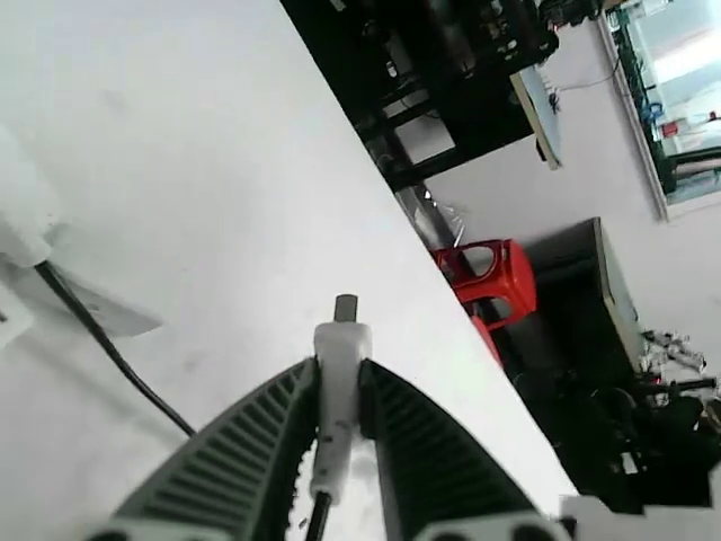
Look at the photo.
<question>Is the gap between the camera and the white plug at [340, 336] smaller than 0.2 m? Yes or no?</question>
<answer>yes</answer>
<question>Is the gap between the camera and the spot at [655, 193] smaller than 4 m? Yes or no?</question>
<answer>yes</answer>
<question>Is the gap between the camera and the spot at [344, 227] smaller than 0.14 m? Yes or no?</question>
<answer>no</answer>
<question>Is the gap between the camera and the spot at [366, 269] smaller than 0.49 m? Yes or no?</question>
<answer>yes</answer>
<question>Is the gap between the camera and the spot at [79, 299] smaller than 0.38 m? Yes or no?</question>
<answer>yes</answer>
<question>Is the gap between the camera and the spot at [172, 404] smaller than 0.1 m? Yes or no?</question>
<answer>no</answer>
